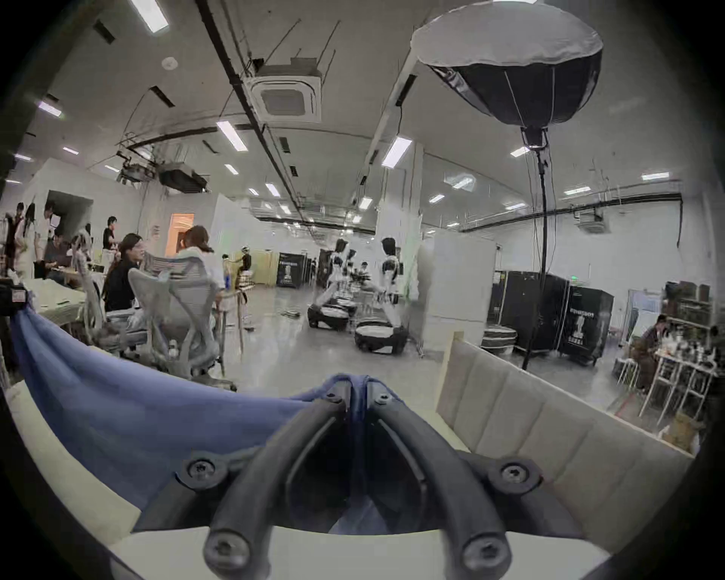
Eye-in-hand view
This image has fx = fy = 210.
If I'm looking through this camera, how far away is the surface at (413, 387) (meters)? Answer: The camera is 1.941 m from the surface at (413, 387).
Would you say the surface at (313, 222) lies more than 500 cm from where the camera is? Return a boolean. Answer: True
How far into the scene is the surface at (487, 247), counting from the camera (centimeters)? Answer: About 271.2 cm.
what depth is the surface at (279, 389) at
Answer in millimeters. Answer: 1582 mm or so.
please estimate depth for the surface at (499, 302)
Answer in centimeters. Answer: Maybe 375.0 cm.
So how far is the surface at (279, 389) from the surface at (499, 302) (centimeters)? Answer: Looks like 408.2 cm.
